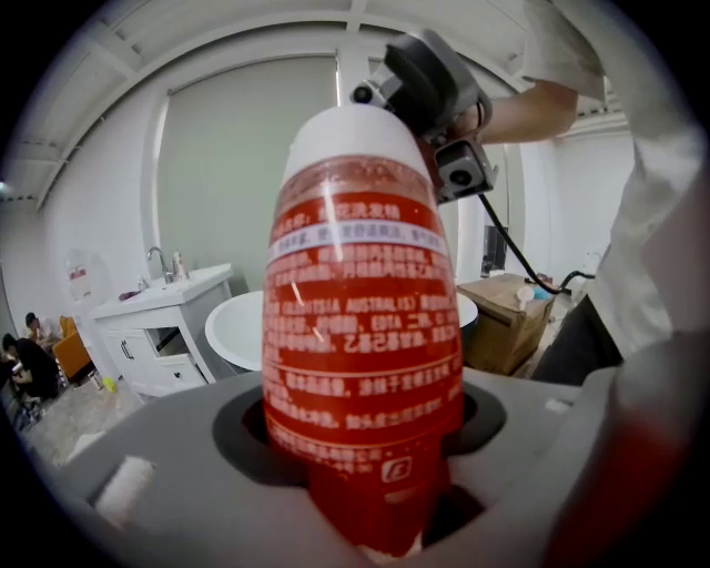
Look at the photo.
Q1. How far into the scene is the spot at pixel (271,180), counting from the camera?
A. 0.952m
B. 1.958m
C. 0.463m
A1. A.

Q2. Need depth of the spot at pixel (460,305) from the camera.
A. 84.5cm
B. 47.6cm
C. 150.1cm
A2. A.

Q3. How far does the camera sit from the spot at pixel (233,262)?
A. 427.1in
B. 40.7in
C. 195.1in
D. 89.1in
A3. B.

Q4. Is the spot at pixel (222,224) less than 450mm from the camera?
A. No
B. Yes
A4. A.

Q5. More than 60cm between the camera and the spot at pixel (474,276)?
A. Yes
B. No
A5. A.

